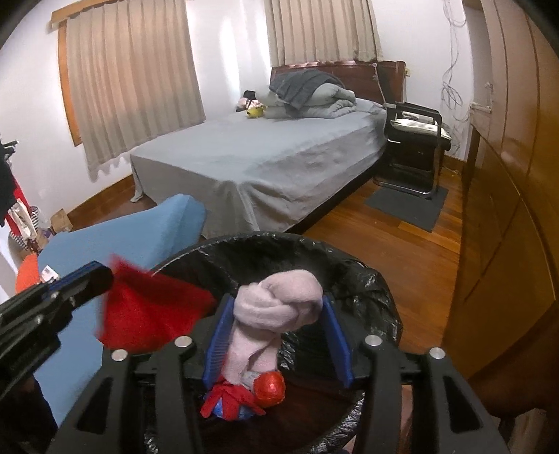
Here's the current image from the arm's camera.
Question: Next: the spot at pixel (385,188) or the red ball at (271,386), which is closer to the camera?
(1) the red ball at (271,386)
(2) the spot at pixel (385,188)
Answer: 1

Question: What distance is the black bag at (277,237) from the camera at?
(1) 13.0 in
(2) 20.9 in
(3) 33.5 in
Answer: 1

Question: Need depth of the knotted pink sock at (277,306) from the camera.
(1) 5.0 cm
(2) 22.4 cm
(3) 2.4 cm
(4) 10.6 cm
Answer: 4

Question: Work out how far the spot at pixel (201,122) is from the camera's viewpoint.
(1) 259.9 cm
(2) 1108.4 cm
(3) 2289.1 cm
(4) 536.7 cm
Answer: 1

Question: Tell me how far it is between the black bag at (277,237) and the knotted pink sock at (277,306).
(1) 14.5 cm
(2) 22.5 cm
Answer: 2

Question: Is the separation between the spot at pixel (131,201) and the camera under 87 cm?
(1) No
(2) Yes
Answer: 1

